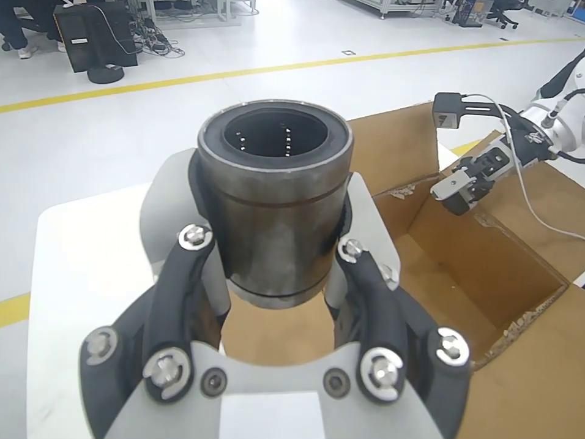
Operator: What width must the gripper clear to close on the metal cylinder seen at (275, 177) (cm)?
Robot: It measures about 5.1 cm.
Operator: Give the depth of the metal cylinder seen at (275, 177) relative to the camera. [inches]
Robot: About 3.2 in from the camera.
